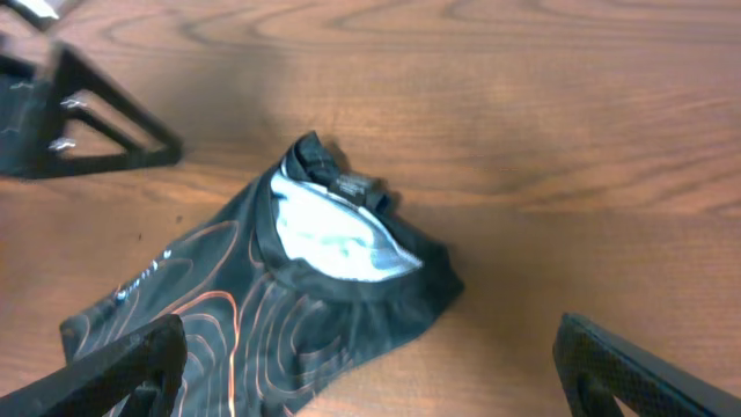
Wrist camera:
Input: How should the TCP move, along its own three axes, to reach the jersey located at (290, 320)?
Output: left 5.7 centimetres, down 11.7 centimetres, forward 14.2 centimetres
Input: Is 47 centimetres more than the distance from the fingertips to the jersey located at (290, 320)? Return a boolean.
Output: true
